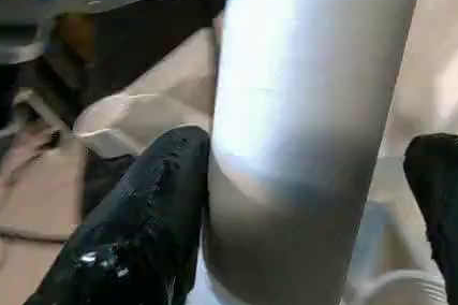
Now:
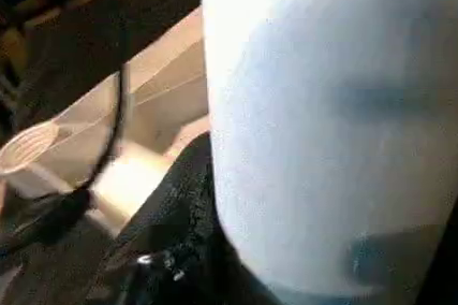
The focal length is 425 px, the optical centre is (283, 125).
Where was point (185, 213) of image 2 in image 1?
on the gripper
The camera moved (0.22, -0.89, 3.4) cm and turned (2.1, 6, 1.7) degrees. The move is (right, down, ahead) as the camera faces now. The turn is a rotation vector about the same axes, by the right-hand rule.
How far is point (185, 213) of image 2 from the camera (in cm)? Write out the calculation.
Same point in image 1: it moves with the camera, so can't triangulate
Depth by eye ≈ 6.5 cm
